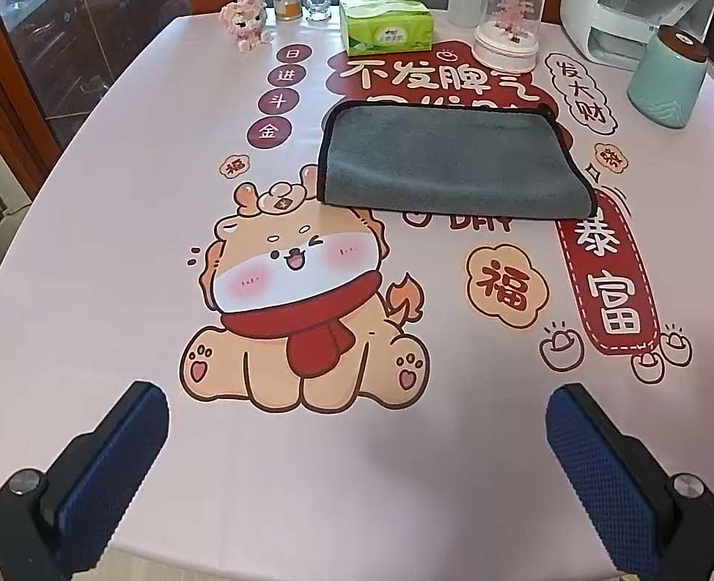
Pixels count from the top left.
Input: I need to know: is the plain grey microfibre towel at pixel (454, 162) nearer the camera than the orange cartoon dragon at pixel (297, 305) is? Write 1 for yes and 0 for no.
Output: 0
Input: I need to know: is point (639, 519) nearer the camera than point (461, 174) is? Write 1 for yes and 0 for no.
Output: 1
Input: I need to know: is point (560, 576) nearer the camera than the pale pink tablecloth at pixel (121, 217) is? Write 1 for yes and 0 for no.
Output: 1
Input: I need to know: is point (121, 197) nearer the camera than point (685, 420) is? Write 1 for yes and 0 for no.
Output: 0
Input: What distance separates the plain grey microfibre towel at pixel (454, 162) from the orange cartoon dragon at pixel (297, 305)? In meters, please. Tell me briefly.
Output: Roughly 0.237 metres in a straight line.
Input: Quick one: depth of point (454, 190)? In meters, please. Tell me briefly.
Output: That's 0.442 metres.
